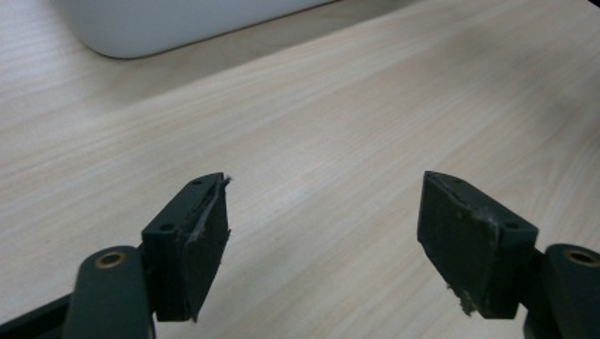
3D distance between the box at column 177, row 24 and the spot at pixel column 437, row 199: 17.5 centimetres
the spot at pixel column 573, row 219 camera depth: 19.6 centimetres
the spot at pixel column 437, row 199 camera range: 8.6 centimetres
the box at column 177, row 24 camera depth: 18.2 centimetres
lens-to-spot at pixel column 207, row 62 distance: 19.9 centimetres
